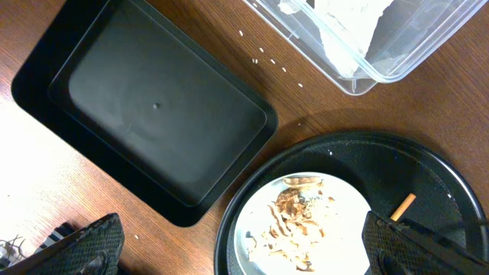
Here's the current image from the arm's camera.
| Hand cam up/down from the gripper axis for the plate seen at column 344, row 233 | down |
| forward gap from the gripper tips along the gripper's pointing direction to the plate seen at column 344, row 233 | 175 millimetres |
| the black tray seen at column 119, row 83 distance (gripper tips) | 298 millimetres |
| left or right from the gripper to the plate seen at column 344, row 233 | right |
